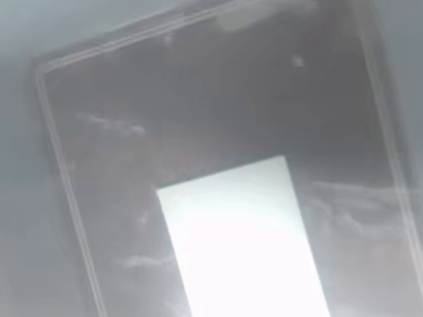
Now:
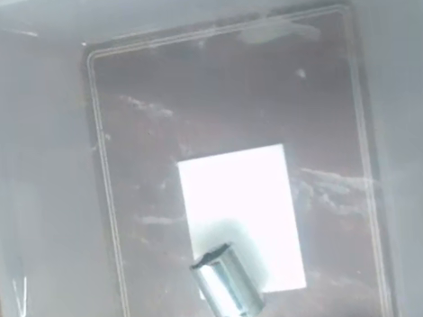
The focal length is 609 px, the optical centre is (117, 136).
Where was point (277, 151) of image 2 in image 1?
[279, 164]
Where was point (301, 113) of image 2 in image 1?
[303, 113]
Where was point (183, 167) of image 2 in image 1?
[165, 195]
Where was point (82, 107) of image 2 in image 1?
[36, 134]
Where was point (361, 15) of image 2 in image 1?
out of view
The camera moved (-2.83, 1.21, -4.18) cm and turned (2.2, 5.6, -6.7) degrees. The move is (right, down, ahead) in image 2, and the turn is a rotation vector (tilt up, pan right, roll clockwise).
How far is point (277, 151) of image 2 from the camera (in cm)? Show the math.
Match in image 1: (279, 164)
Lens distortion: small
Corrected for the turn = (279, 164) rotated by (-2.2, -5.6, 6.7) degrees = (212, 202)
Parallax in x = 212 − 277 = -65 px
Pixels from centre = 212 − 117 = 95 px
Depth = (focal length × move right − pixels from centre × move ahead) / parallax = (609 × (-2.83) − 95 × (-4.18)) / (-65) = (-1723.47 − (-397.1)) / (-65) = -1326.37 / (-65) = 20.4 cm
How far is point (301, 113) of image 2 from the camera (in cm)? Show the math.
Match in image 1: (303, 113)
Lens distortion: small
Corrected for the turn = (303, 113) rotated by (-2.2, -5.6, 6.7) degrees = (240, 155)
Parallax in x = 240 − 301 = -61 px
Pixels from centre = 240 − 117 = 123 px
Depth = (focal length × move right − pixels from centre × move ahead) / parallax = (609 × (-2.83) − 123 × (-4.18)) / (-61) = (-1723.47 − (-514.14)) / (-61) = -1209.33 / (-61) = 19.8 cm
